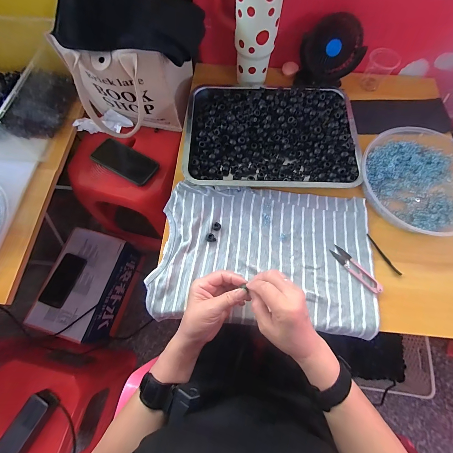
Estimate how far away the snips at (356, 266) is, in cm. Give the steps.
Edges: (329, 249), (378, 294)
Real span ≈ 11.6 cm
Span in pixels = √((378 − 329)² + (294 − 249)²) = 67 px
Focal length ≈ 240 px
Depth = focal length × real span / span in pixels = 240 × 11.6 / 67 = 41.6 cm
